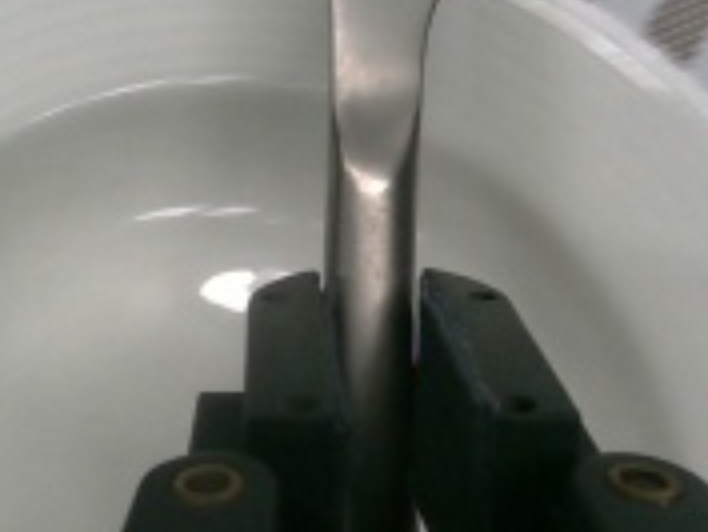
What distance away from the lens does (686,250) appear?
0.461 ft

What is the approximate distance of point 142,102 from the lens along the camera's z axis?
14.8 cm

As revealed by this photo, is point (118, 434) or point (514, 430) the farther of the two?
point (118, 434)

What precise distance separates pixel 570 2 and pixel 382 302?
0.073m

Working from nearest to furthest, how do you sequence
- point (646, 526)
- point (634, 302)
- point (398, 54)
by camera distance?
1. point (646, 526)
2. point (398, 54)
3. point (634, 302)

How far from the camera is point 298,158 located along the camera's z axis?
15.7cm

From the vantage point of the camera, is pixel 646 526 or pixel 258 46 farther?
pixel 258 46

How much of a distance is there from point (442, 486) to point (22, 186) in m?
0.098

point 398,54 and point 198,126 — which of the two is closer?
point 398,54

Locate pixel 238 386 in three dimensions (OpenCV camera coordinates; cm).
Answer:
(-2.1, 2.2, 15.7)

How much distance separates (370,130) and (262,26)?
5.3 centimetres

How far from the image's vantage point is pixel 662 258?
0.141 meters

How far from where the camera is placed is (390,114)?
0.341ft

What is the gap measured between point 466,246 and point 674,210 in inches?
1.35

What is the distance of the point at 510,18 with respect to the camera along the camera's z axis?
0.145 m

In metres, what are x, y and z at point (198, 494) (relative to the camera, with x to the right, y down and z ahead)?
(-0.013, 0.018, 0.069)

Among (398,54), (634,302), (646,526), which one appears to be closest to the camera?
(646,526)

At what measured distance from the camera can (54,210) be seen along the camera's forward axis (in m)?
0.153

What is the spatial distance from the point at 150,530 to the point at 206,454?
0.034 feet

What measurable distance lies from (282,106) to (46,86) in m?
0.040

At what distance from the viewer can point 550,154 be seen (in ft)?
0.475

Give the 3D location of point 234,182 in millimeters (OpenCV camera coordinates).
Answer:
(-22, -15, 158)

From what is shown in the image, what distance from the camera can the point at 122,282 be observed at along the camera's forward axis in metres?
0.158
